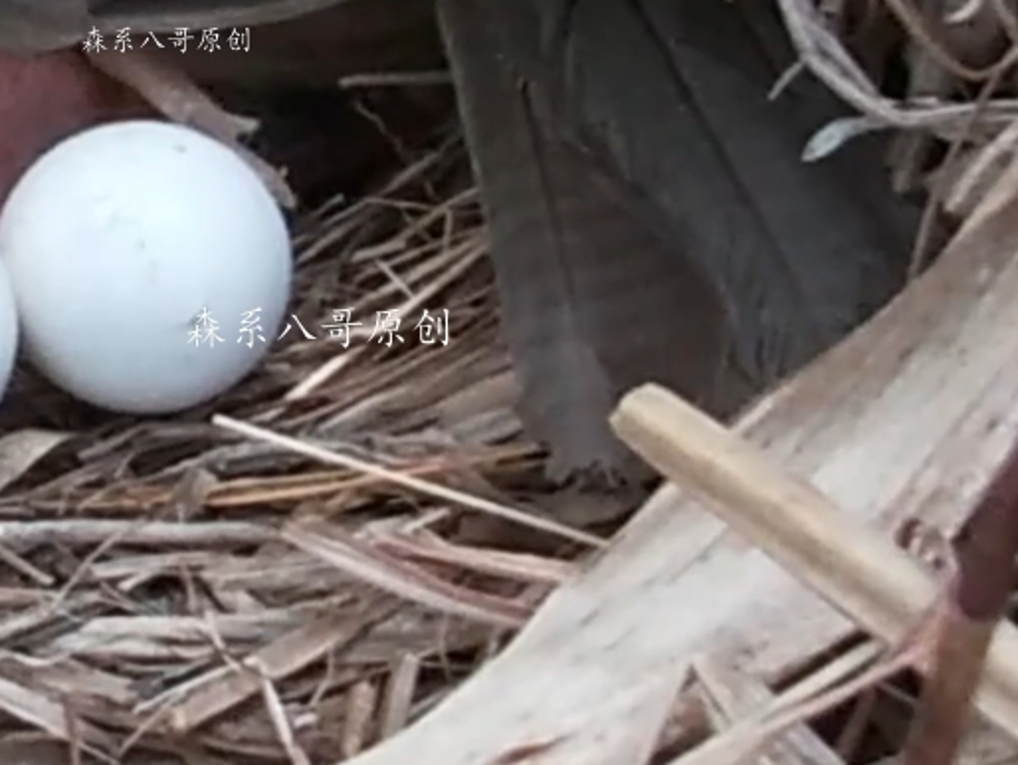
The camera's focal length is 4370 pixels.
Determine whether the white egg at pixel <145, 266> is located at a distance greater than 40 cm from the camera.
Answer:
no
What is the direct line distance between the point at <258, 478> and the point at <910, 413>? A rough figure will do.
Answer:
About 7 cm.
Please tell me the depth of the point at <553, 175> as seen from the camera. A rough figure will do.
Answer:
I'd estimate 35 cm.
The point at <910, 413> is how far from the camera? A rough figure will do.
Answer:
Maybe 29 cm.
